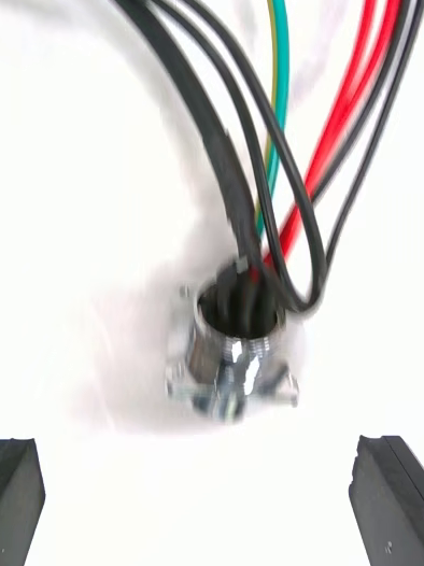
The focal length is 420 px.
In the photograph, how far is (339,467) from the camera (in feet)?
0.439

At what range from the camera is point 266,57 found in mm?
90

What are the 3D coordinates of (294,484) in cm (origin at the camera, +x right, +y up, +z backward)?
(2.6, -6.5, -13.9)

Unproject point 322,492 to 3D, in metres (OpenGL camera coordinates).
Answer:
(0.035, -0.067, -0.139)

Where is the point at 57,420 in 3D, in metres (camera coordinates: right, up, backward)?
(-0.051, -0.045, -0.140)

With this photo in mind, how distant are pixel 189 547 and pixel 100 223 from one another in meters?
0.124

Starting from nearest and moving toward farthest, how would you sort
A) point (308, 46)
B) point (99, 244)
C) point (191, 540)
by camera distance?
point (308, 46), point (99, 244), point (191, 540)

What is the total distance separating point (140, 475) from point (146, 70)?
12.5 cm

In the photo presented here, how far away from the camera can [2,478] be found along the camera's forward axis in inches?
3.36

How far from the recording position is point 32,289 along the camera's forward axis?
0.121 meters

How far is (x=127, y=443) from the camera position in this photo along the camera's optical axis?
14.0 centimetres

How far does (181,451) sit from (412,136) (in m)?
0.113

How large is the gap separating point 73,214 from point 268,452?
93 millimetres

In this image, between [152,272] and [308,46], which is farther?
[152,272]

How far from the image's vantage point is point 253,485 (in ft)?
0.464

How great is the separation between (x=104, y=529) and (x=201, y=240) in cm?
12.0

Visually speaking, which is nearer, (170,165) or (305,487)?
(170,165)

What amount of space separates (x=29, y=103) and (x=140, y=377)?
81 millimetres

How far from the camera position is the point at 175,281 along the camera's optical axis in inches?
4.49

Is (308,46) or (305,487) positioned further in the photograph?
(305,487)

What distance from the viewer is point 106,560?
167 mm

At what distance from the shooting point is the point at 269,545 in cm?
15.2

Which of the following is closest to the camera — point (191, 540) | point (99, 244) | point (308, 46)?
point (308, 46)
